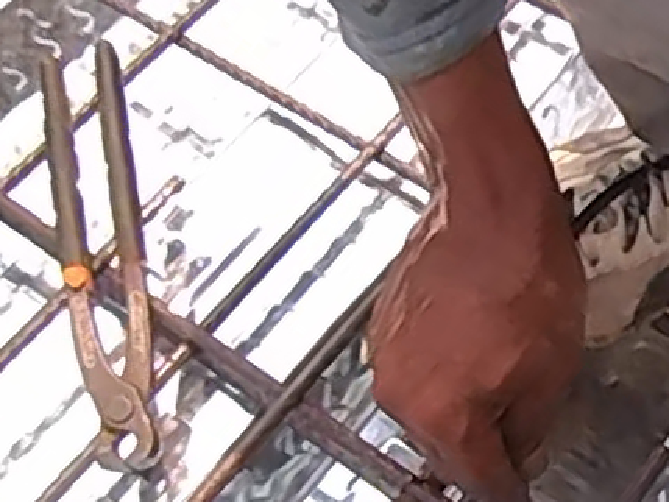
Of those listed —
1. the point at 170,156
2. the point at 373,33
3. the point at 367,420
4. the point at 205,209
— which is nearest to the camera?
the point at 373,33

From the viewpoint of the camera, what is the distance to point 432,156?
37.2cm

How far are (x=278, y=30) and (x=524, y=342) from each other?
424 mm

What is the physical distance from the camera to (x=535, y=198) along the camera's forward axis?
14.16 inches

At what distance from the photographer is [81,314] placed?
1.619ft

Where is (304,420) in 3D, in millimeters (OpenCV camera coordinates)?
(-14, 80, 472)

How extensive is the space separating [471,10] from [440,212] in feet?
0.251

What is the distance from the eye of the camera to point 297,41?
712 mm

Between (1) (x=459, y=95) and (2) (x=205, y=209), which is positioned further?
(2) (x=205, y=209)

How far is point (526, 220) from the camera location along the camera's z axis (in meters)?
0.358

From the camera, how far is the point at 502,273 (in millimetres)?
357

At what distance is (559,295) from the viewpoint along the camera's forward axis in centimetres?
36.4

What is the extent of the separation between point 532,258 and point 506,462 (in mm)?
89

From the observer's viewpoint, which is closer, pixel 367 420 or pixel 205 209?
pixel 367 420

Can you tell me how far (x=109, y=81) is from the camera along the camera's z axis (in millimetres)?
539

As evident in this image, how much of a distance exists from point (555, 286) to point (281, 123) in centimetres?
29.0

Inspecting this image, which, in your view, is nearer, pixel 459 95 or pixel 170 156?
pixel 459 95

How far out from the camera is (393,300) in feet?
1.307

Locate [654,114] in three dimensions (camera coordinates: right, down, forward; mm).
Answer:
(130, -55, 400)

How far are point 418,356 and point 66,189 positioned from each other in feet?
0.782

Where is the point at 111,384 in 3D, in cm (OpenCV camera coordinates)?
(-10.3, 6.3, 47.7)

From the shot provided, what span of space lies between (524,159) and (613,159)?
123 mm

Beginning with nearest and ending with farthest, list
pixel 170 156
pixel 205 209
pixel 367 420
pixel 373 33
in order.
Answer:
1. pixel 373 33
2. pixel 367 420
3. pixel 205 209
4. pixel 170 156
